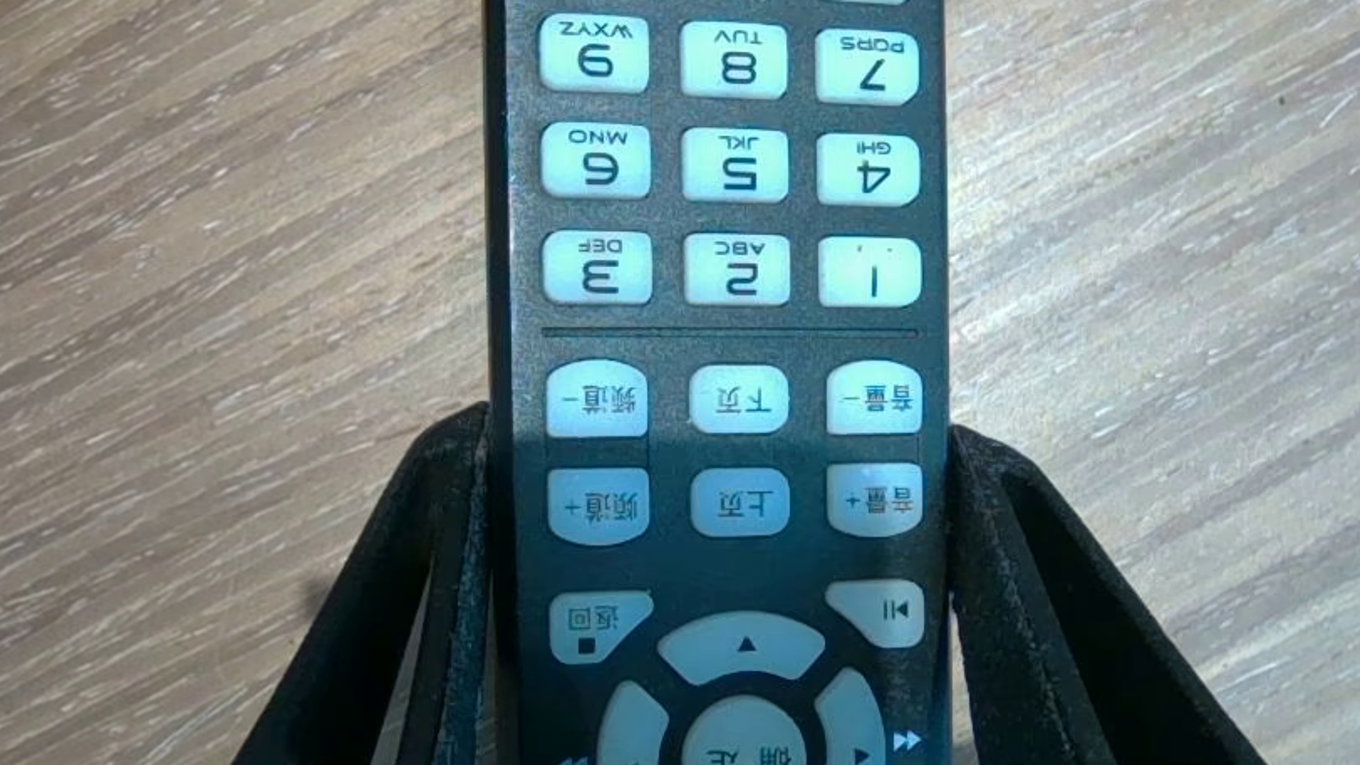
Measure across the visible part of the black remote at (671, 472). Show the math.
Real span ≈ 5.6 cm
Edge pixels: (491, 475), (942, 468)
Span in the image = √((942 − 491)² + (475 − 468)²) = 451 px
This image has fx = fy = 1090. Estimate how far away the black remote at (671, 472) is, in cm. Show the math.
Depth = focal length × real span ÷ span in the image = 1090 × 5.6 ÷ 451 = 13.5 cm
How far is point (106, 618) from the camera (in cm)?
14.0
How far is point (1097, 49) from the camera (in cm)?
14.4
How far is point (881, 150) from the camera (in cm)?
13.1
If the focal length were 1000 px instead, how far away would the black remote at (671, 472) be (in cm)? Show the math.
Depth = focal length × real span ÷ span in the image = 1000 × 5.6 ÷ 451 = 12.4 cm
